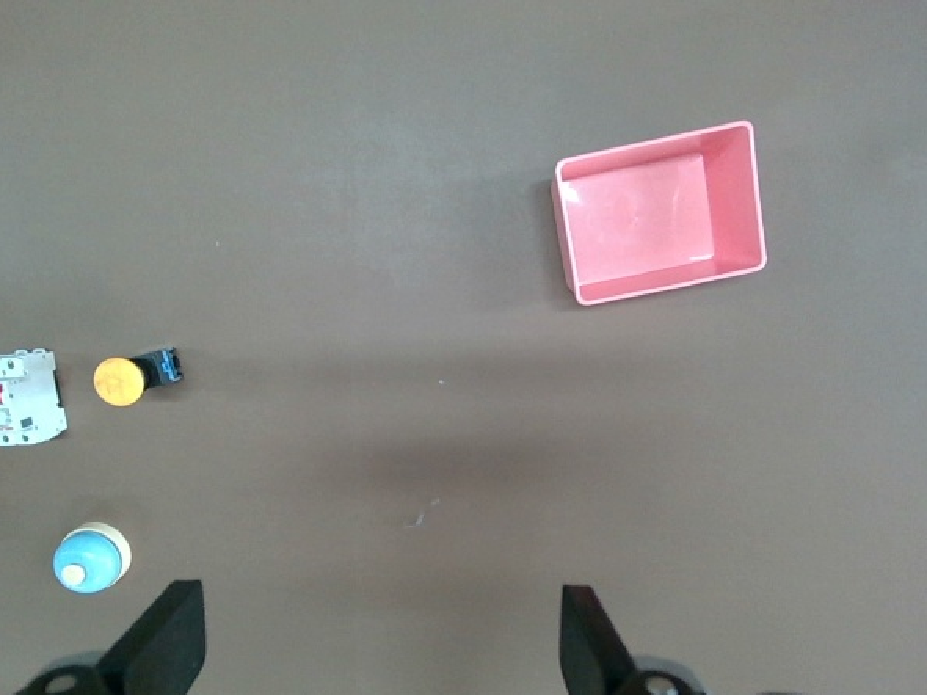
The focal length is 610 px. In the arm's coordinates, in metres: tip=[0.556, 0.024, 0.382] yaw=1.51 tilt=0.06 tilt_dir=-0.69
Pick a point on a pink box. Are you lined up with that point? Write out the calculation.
Pink box: pixel (656, 215)
Where the gripper would land: (427, 374)
Error right in the picture ≈ 0.196 m
Error up in the picture ≈ 0.135 m
Picture right, in the arm's axes = (cos(yaw), sin(yaw)) = (cos(1.51), sin(1.51)) = (0.061, 0.998)
Picture up, in the arm's axes = (-sin(yaw), cos(yaw)) = (-0.998, 0.061)
Move = error right × picture right + error up × picture up = 0.196 × (0.061, 0.998) + 0.135 × (-0.998, 0.061) = (-0.123, 0.204) m
Target = tip + move = (0.556, 0.024) + (-0.123, 0.204) = (0.433, 0.228) m
Distance to move = √((-0.123)² + 0.204²) = 0.238 m
Lined up (within 0.02 m)? 0.238 ≥ 0.02, so no
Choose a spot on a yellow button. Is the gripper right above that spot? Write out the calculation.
Yellow button: pixel (119, 383)
Where the gripper would land: (427, 374)
Error right in the picture ≈ -0.239 m
Error up in the picture ≈ 0.007 m
Picture right, in the arm's axes = (cos(yaw), sin(yaw)) = (cos(1.51), sin(1.51)) = (0.061, 0.998)
Picture up, in the arm's axes = (-sin(yaw), cos(yaw)) = (-0.998, 0.061)
Move = error right × picture right + error up × picture up = -0.239 × (0.061, 0.998) + 0.007 × (-0.998, 0.061) = (-0.022, -0.238) m
Target = tip + move = (0.556, 0.024) + (-0.022, -0.238) = (0.534, -0.214) m
Distance to move = √((-0.022)² + (-0.238)²) = 0.239 m
Lined up (within 0.02 m)? 0.239 ≥ 0.02, so no
